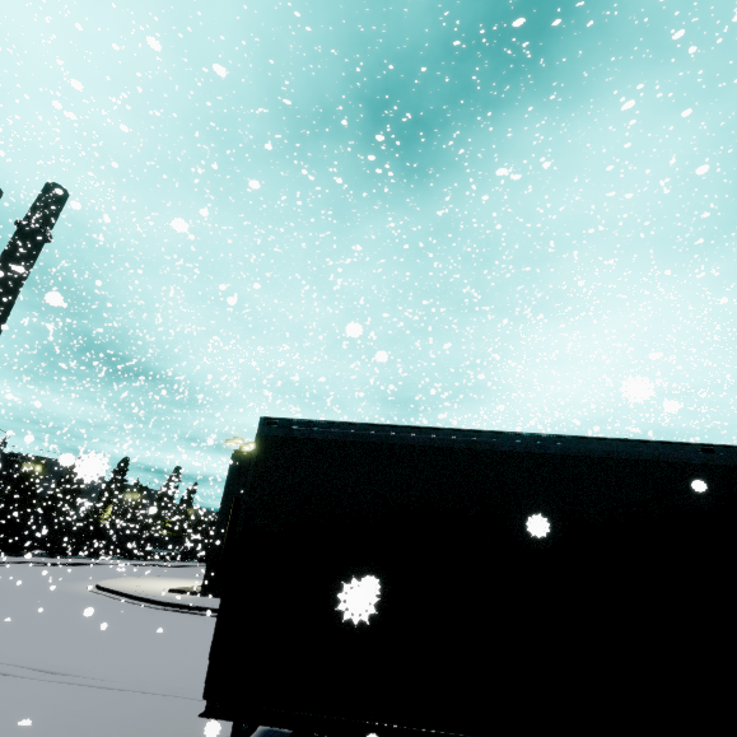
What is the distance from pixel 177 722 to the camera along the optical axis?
18.1 ft

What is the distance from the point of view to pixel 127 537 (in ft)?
188

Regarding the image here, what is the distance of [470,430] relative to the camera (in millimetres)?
4636

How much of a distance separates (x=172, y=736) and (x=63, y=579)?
91.8 ft

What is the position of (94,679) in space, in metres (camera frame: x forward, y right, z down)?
(6.84, -4.72, 5.40)

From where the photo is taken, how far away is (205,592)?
21.2 meters

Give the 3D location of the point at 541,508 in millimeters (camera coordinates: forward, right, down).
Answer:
(4202, 1793, 1474)

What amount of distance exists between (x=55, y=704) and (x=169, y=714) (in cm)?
163

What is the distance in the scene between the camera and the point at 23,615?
13.1 m

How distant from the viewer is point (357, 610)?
50.9 inches

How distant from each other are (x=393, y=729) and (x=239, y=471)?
22.3 m

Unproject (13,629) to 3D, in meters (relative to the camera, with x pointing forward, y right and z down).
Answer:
(11.02, -9.86, 7.31)

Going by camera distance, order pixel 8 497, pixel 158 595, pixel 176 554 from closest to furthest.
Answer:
pixel 158 595, pixel 8 497, pixel 176 554

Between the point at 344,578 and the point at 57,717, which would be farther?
the point at 57,717

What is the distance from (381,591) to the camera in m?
3.94

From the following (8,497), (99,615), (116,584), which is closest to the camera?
(99,615)

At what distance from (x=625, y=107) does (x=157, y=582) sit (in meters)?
33.0

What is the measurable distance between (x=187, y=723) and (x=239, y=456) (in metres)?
19.6

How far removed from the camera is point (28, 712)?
533cm

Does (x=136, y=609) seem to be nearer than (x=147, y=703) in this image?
No

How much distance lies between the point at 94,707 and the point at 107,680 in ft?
4.25

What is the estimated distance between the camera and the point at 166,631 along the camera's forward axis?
41.9ft

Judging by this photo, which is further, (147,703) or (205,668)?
(205,668)
